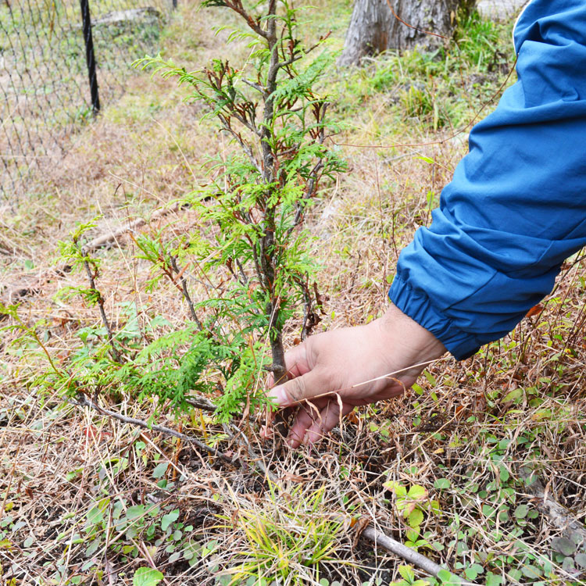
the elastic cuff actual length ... 89 mm
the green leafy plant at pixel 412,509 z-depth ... 649 mm
